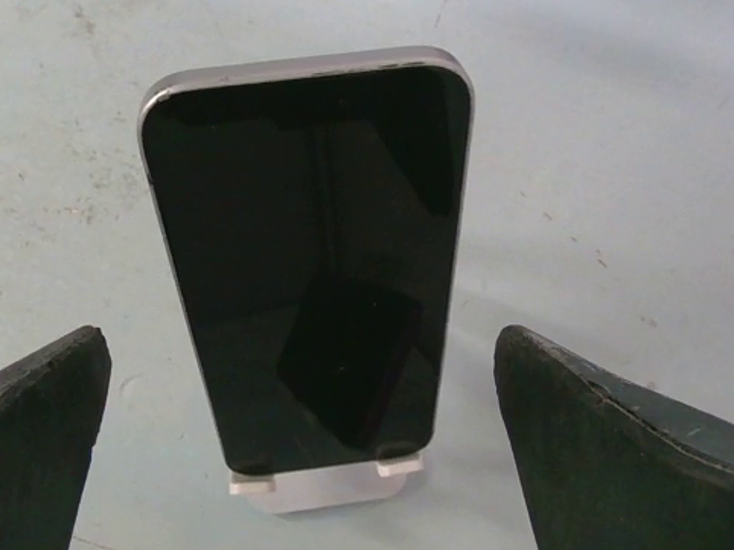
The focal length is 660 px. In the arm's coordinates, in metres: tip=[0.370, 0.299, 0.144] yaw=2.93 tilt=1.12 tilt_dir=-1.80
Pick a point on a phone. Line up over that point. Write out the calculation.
Phone: pixel (306, 148)
Where the gripper would land: (296, 355)
Error right in the picture ≈ 0.002 m
Error up in the picture ≈ 0.039 m
Picture right, in the arm's axes = (cos(yaw), sin(yaw)) = (cos(2.93), sin(2.93)) = (-0.978, 0.210)
Picture up, in the arm's axes = (-sin(yaw), cos(yaw)) = (-0.210, -0.978)
Move = error right × picture right + error up × picture up = 0.002 × (-0.978, 0.210) + 0.039 × (-0.210, -0.978) = (-0.010, -0.038) m
New position = tip + move = (0.370, 0.299) + (-0.010, -0.038) = (0.360, 0.261) m
Distance to move = √((-0.010)² + (-0.038)²) = 0.039 m
Lined up to begin with (within 0.02 m)? 0.039 ≥ 0.02, so no
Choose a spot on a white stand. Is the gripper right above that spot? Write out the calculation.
White stand: pixel (360, 482)
Where the gripper would land: (296, 355)
Error right in the picture ≈ 0.026 m
Error up in the picture ≈ -0.041 m
Picture right, in the arm's axes = (cos(yaw), sin(yaw)) = (cos(2.93), sin(2.93)) = (-0.978, 0.210)
Picture up, in the arm's axes = (-sin(yaw), cos(yaw)) = (-0.210, -0.978)
Move = error right × picture right + error up × picture up = 0.026 × (-0.978, 0.210) + (-0.041) × (-0.210, -0.978) = (-0.017, 0.046) m
New position = tip + move = (0.370, 0.299) + (-0.017, 0.046) = (0.353, 0.345) m
Distance to move = √((-0.017)² + 0.046²) = 0.049 m
Lined up (within 0.02 m)? 0.049 ≥ 0.02, so no
